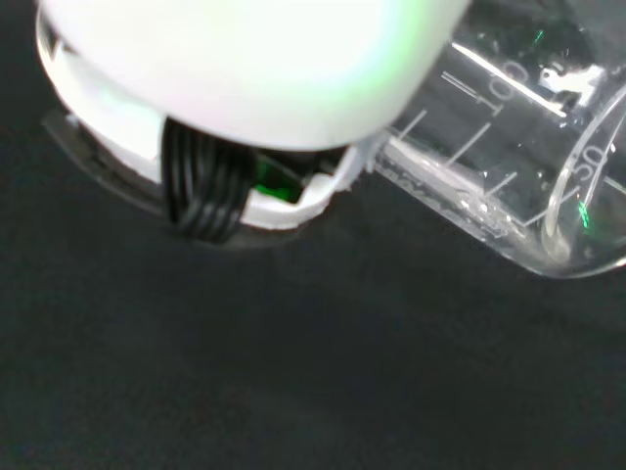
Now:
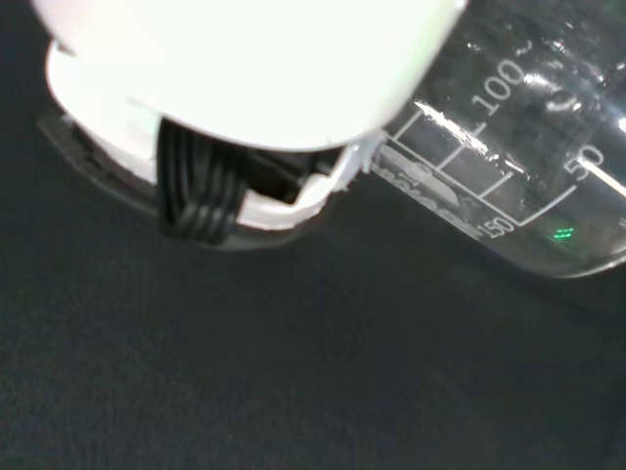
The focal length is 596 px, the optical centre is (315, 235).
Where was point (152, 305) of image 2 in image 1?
[173, 388]
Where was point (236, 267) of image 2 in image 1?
[265, 341]
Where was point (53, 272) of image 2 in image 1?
[75, 355]
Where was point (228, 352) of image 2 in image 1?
[258, 441]
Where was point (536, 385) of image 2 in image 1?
out of view
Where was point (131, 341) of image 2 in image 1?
[150, 429]
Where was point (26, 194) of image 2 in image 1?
[55, 277]
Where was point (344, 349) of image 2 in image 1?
[402, 438]
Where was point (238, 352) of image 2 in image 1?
[270, 443]
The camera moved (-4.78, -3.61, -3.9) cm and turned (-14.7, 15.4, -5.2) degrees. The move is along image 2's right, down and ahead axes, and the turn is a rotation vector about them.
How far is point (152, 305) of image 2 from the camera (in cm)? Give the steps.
Match in image 1: (173, 388)
Lens distortion: small
With the camera's turn undone = (173, 388) rotated by (14.7, -15.4, 5.2) degrees = (-13, 217)
Parallax in x = -13 − 152 = -165 px
Pixels from centre = -13 − 315 = -328 px
Depth = (focal length × move right − pixels from centre × move ahead) ÷ parallax = (596 × (-4.78) − (-328) × (-3.9)) ÷ (-165) = (-2848.88 − 1279.2) ÷ (-165) = -4128.08 ÷ (-165) = 25.0 cm
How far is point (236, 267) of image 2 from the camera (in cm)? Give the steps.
Match in image 1: (265, 341)
Lens distortion: small
With the camera's turn undone = (265, 341) rotated by (14.7, -15.4, 5.2) degrees = (94, 175)
Parallax in x = 94 − 236 = -142 px
Pixels from centre = 94 − 315 = -221 px
Depth = (focal length × move right − pixels from centre × move ahead) ÷ parallax = (596 × (-4.78) − (-221) × (-3.9)) ÷ (-142) = (-2848.88 − 861.9) ÷ (-142) = -3710.78 ÷ (-142) = 26.1 cm
